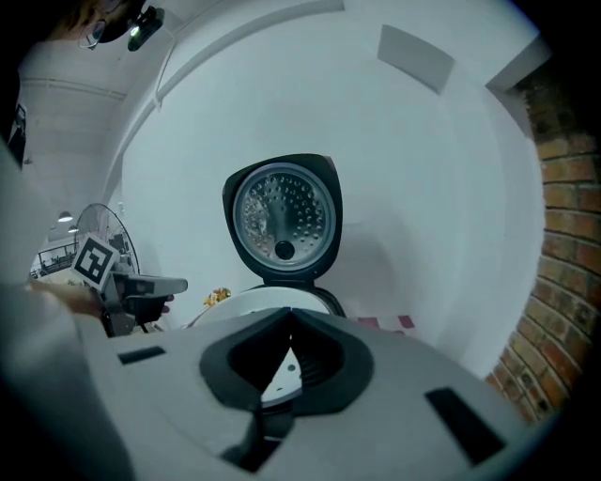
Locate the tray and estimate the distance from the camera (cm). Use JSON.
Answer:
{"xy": [246, 305], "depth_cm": 30.0}

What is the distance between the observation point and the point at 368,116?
297 mm

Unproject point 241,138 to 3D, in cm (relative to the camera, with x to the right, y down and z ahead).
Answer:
(-18.4, -35.7, 41.6)

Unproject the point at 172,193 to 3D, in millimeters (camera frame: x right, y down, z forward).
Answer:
(-625, -239, 574)

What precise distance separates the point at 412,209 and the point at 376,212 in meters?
0.11

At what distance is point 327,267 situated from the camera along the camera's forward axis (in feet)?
0.94

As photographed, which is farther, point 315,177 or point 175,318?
point 175,318

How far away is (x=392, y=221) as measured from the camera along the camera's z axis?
34.0 centimetres

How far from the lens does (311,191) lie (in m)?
0.26

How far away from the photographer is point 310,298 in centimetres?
26.5

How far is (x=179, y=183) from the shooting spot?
1.781ft

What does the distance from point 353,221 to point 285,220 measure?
0.20 metres

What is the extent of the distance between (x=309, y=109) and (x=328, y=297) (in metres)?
0.52

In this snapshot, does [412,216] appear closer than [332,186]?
No

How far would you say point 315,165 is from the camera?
234mm

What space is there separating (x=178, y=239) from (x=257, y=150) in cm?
59.3

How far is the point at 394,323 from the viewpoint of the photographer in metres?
0.35
